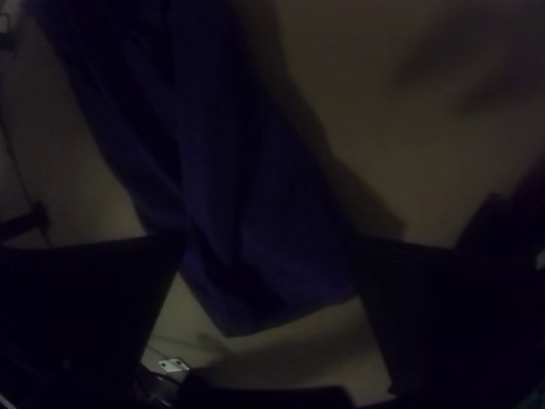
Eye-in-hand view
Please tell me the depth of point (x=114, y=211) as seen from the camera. 0.253 m
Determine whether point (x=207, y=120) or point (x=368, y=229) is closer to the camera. Point (x=207, y=120)
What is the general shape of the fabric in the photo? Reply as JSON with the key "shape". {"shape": "long strip, wider toward the bottom"}
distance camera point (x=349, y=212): 0.203 m
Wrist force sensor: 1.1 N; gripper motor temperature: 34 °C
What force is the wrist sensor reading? 1.1 N
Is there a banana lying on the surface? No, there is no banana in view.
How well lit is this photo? It is very dark, so many details are hard to make out.
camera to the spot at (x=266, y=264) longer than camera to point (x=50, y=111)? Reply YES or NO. NO
